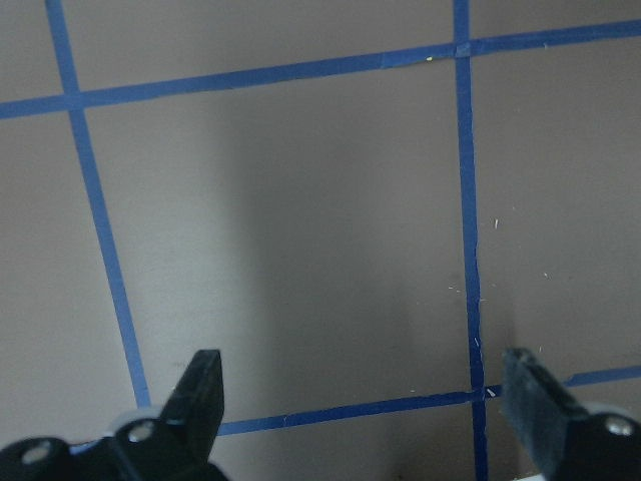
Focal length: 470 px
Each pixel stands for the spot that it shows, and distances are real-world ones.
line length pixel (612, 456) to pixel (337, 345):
25.1cm
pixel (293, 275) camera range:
31.8cm
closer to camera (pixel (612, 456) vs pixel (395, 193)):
pixel (612, 456)
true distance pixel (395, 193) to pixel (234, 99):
11.9cm
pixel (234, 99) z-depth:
29.4cm
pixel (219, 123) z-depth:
29.6cm
